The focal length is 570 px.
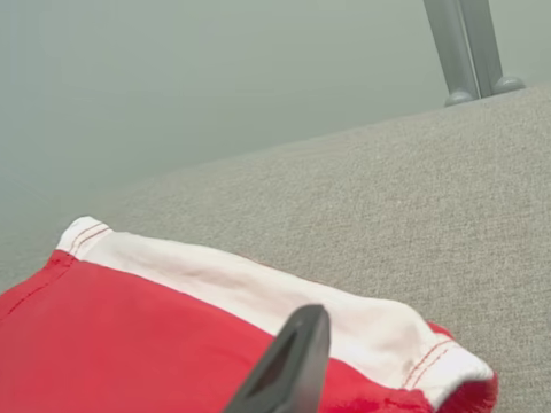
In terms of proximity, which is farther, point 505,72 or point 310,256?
point 505,72

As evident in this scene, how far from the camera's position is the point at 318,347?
9.8cm

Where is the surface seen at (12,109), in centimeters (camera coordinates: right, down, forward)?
(-31.9, -11.6, 81.8)

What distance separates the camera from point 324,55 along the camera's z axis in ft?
2.13

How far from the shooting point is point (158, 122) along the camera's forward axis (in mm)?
762

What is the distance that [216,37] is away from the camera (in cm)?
67.7

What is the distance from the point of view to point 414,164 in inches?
12.63

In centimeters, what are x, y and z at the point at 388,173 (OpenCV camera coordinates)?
(6.4, -1.9, 32.3)

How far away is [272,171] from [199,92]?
13.96 inches

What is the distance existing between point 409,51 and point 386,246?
0.41 m

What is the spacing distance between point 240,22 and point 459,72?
24.2 cm

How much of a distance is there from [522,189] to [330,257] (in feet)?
0.32

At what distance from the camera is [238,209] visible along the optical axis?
0.36m

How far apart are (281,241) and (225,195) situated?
95 millimetres

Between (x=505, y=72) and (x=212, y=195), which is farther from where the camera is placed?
(x=505, y=72)

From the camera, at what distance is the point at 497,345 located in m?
0.19

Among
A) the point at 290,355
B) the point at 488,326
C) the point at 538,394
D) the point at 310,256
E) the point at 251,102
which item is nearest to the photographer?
the point at 290,355

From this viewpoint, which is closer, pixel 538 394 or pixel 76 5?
pixel 538 394

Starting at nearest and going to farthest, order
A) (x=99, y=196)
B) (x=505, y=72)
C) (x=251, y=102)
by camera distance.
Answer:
(x=99, y=196), (x=505, y=72), (x=251, y=102)

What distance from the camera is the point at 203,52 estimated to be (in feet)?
2.27

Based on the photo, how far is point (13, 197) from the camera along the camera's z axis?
0.91m

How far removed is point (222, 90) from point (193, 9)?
0.09 meters

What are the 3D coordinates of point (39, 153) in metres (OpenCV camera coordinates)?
(-0.300, -0.065, 0.844)
